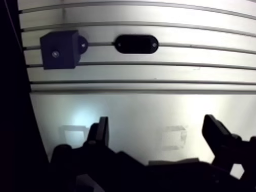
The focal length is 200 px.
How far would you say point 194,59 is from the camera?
19.13 inches

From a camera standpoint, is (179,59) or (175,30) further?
(179,59)

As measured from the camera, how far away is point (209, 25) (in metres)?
0.44

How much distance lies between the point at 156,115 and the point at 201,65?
18.7cm

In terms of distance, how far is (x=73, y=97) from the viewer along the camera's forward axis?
0.52 meters

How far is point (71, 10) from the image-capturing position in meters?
0.42

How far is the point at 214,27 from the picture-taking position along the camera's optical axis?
0.44m

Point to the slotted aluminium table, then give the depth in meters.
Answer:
(243, 109), 0.549 meters

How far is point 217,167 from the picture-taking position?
8.8 centimetres

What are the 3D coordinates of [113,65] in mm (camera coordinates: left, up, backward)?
(36, 78, -488)

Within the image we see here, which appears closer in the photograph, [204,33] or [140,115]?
[204,33]

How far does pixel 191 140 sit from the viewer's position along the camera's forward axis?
23.50 inches

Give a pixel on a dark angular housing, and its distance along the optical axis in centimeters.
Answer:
[59, 51], 39.5 centimeters

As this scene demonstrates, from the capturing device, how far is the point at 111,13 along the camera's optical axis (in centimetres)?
42.7

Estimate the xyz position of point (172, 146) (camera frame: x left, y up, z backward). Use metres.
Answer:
(-0.143, -0.163, -0.606)

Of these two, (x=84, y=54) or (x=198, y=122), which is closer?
(x=84, y=54)

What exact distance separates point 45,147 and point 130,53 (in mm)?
415

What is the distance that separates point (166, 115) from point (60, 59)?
0.32 metres

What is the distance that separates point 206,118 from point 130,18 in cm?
34.5
